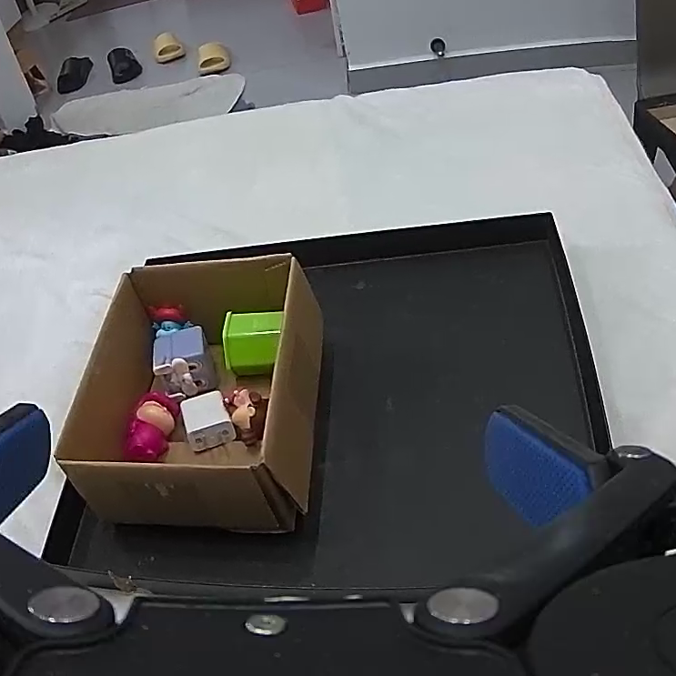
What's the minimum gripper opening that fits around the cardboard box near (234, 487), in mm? 187 mm.
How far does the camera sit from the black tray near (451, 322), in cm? 60.0 cm.
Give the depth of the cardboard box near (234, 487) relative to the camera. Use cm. 42.4 cm.
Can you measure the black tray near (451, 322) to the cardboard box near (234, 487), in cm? 27.3 cm.
